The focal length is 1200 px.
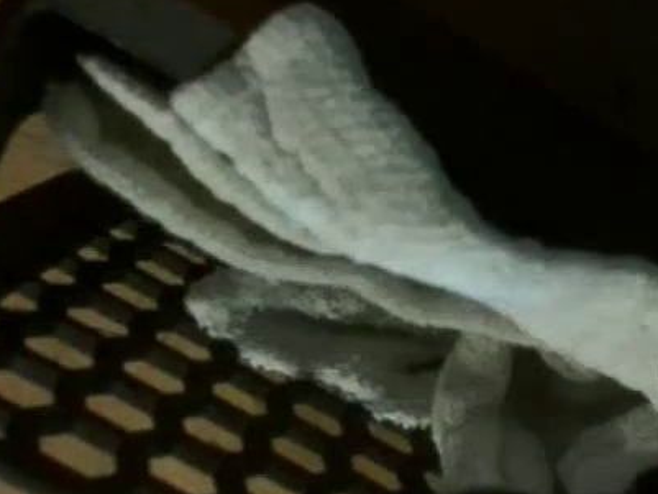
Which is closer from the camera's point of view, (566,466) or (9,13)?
(9,13)

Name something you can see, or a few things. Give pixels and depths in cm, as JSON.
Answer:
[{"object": "crumpled white cloth", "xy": [504, 274], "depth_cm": 16.6}]

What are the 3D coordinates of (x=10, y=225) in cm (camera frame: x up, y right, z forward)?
(0.4, -5.7, 24.3)

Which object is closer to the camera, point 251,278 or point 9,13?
point 9,13

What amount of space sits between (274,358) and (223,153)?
0.284 ft

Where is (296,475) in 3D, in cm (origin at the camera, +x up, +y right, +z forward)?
(-4.2, -0.6, 23.1)

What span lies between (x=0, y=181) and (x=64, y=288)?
9.3 cm

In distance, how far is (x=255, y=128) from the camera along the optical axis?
0.567 ft

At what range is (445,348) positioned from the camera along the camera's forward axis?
0.879 ft

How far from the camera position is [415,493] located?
9.61 inches

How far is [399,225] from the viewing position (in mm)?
167

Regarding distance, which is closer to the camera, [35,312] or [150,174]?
[150,174]

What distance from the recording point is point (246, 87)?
17.2cm

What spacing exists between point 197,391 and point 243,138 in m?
0.080

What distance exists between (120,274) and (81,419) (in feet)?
0.178

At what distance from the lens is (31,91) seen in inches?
7.75

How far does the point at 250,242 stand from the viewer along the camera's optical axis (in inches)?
7.86

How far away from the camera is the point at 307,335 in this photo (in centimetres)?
26.1
